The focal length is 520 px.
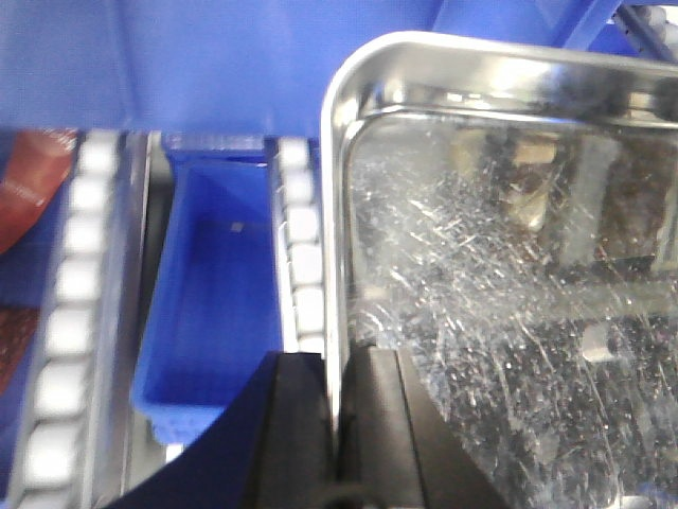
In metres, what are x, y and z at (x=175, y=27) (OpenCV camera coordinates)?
(-0.087, -0.119, 0.306)

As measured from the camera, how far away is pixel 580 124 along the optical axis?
20.8 centimetres

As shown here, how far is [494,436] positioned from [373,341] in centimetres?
4.6

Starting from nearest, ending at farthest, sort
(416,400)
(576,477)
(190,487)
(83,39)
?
(190,487) < (416,400) < (576,477) < (83,39)

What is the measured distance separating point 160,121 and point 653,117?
0.289 metres

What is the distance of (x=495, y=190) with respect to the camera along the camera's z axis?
7.51 inches

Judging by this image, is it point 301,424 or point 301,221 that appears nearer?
point 301,424

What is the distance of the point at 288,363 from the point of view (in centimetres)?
10.7

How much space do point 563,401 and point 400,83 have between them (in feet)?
0.384

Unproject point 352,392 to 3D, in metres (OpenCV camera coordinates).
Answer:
(0.005, 0.030, 0.097)

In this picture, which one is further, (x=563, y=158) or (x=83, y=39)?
(x=83, y=39)

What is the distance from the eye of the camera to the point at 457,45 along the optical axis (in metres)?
0.170

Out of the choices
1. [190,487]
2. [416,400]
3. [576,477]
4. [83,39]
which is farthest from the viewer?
[83,39]

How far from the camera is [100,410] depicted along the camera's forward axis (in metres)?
0.296

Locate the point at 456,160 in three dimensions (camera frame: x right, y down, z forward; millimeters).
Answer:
(47, -26, 191)

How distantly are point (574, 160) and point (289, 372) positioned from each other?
15.6 cm

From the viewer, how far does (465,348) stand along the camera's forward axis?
0.538ft

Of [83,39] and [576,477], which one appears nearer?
[576,477]

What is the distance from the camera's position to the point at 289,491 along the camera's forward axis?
7.2 centimetres

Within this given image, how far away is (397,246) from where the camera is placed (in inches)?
6.82

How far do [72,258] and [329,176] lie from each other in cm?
25.1

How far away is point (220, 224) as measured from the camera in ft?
3.225

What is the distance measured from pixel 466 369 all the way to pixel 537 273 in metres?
0.046
